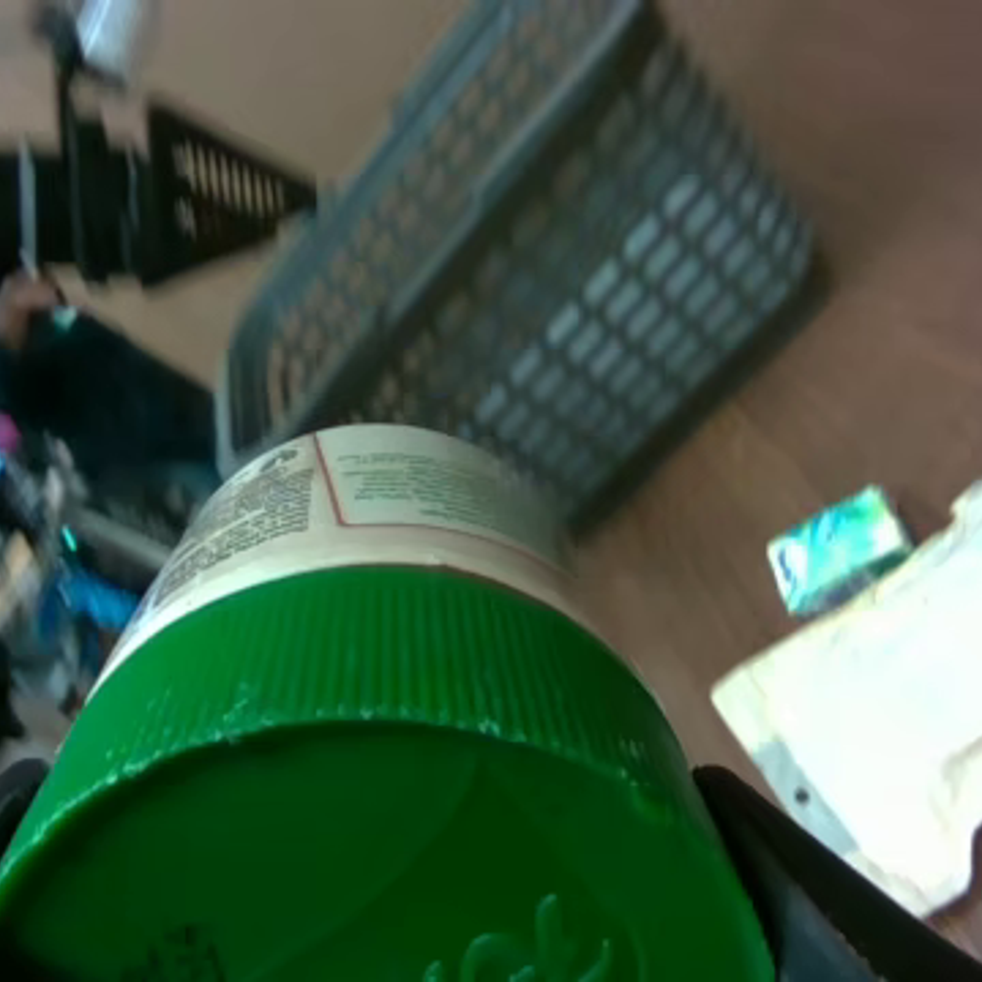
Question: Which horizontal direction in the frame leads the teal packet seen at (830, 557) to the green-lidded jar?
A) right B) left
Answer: B)

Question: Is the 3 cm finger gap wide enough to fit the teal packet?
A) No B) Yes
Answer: A)

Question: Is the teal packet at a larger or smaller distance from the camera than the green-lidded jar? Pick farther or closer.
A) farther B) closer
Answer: A)

